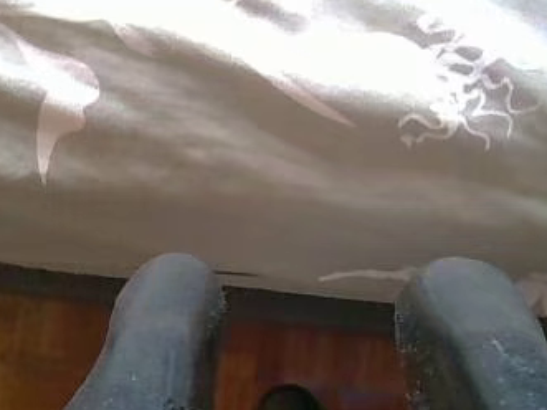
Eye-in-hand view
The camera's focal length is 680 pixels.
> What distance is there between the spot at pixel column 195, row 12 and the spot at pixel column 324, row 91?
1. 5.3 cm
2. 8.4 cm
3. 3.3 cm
1. 5.3 cm
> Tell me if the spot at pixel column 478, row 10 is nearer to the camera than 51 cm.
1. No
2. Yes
2. Yes
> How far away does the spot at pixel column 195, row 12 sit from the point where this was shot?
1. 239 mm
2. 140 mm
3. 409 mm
1. 239 mm
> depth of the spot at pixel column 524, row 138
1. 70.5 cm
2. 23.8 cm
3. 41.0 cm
2. 23.8 cm
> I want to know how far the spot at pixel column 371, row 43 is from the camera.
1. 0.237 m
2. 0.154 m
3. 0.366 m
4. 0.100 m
1. 0.237 m
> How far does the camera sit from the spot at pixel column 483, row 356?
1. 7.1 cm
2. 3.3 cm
1. 7.1 cm
